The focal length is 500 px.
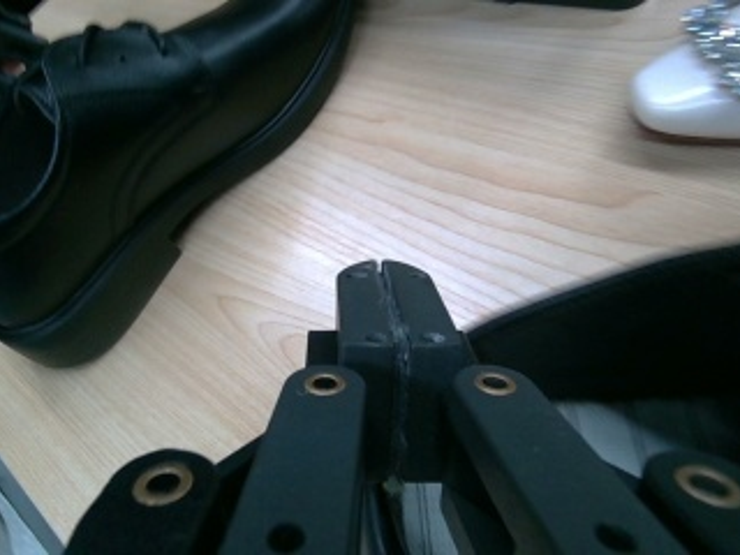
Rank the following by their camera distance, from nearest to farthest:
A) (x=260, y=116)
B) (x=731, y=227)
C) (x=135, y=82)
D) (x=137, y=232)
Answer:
(x=731, y=227), (x=135, y=82), (x=137, y=232), (x=260, y=116)

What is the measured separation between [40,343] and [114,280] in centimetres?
4.6

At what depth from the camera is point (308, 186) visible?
27.1 cm

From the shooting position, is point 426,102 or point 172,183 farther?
point 426,102

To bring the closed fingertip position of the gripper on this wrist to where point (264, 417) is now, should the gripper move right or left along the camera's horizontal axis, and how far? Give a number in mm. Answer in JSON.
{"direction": "left", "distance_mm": 47}

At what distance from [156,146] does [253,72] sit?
2.56 inches

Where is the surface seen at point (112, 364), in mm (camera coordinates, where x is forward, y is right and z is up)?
(253, -134, -45)

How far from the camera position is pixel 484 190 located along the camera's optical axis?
0.237 m

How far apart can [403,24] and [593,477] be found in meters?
0.312

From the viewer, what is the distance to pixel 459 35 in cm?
29.1

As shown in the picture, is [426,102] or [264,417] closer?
[264,417]

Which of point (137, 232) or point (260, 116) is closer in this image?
point (137, 232)

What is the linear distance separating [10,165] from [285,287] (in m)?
0.152

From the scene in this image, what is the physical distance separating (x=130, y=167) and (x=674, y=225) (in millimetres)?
233

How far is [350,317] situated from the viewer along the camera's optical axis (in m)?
0.087

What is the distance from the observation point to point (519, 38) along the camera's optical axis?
10.86 inches

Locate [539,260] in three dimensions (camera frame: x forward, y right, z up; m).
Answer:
(0.212, 0.070, 0.007)

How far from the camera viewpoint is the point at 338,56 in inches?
11.66

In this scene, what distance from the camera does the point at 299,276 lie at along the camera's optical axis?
24.4cm

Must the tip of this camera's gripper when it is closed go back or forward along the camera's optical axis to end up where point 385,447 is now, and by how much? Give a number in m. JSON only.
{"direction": "back", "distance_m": 0.029}

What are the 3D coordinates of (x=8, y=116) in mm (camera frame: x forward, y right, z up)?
(232, -176, 78)

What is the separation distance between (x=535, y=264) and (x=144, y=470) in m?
0.184

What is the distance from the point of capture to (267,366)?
0.740 ft

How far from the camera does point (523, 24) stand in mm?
280

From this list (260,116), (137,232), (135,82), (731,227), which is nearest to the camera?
(731,227)

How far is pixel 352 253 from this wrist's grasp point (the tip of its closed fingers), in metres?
0.131

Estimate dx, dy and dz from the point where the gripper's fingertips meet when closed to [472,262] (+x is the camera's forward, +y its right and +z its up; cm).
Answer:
(10.8, 4.2, 1.3)
